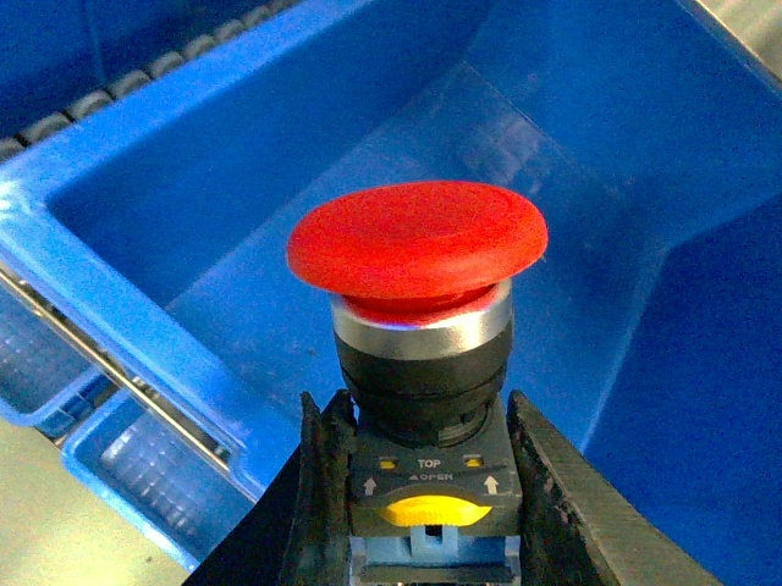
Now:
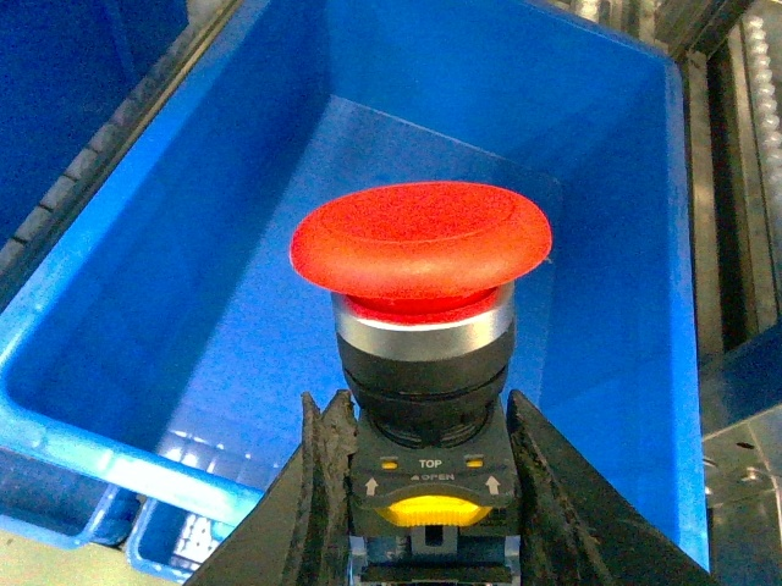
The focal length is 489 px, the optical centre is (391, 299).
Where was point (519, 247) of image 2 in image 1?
moved
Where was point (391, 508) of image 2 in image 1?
moved
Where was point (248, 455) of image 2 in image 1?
hidden
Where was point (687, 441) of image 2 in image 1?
out of view
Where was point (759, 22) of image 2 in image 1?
out of view
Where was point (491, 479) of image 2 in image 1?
moved
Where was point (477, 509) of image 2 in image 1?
moved
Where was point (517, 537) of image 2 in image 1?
on the gripper
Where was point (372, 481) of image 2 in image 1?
moved
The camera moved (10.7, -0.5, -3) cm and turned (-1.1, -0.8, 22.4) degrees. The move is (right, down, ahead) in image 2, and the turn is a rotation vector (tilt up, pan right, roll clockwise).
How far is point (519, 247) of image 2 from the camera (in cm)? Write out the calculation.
In image 1: it moved, so can't triangulate
Depth by eye ~ 6.9 cm
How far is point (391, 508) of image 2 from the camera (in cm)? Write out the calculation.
In image 1: it moved, so can't triangulate
Depth by eye ~ 7.5 cm
